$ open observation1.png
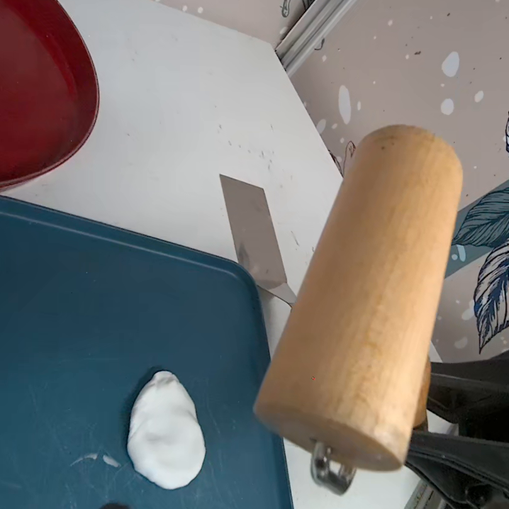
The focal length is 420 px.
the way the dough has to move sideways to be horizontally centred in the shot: right.
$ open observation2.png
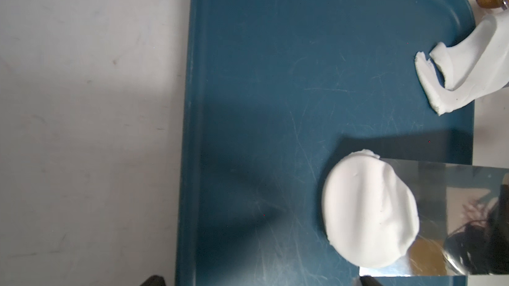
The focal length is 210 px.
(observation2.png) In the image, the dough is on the right.
